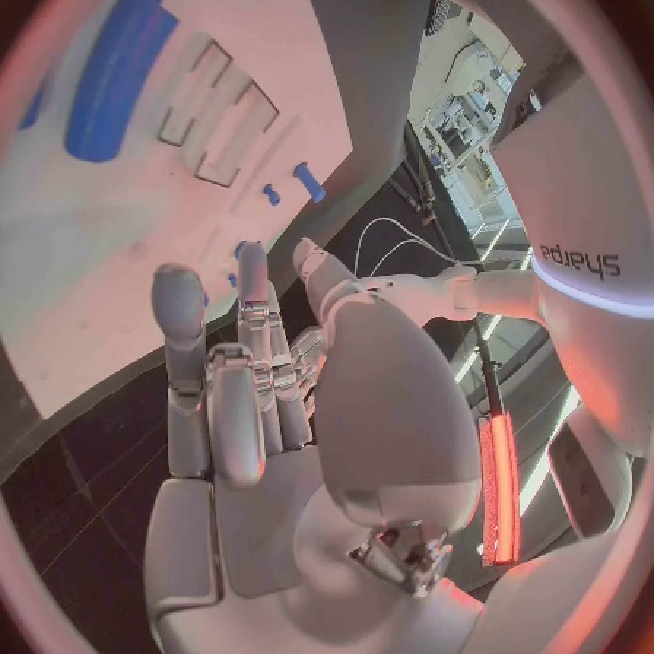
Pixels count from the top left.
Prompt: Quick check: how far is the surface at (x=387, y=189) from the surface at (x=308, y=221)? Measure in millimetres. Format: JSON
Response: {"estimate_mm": 450}

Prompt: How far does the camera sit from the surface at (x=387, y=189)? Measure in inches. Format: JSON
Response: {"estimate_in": 26.5}

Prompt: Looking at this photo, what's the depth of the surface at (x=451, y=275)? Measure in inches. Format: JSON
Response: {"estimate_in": 17.3}

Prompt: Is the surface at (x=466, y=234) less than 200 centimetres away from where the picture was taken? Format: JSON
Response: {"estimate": true}

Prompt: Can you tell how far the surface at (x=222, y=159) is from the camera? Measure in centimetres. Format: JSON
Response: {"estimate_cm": 11.0}

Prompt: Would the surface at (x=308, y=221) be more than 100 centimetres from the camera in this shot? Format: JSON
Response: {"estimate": false}

